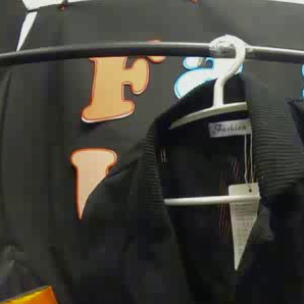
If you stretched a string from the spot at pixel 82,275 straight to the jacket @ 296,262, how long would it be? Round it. 25 cm
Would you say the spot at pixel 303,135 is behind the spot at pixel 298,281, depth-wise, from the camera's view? yep
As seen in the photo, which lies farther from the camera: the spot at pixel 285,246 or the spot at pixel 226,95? the spot at pixel 226,95
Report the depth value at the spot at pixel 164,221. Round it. 31 cm
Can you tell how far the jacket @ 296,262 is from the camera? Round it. 20 cm
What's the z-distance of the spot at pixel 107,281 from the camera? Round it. 33 cm
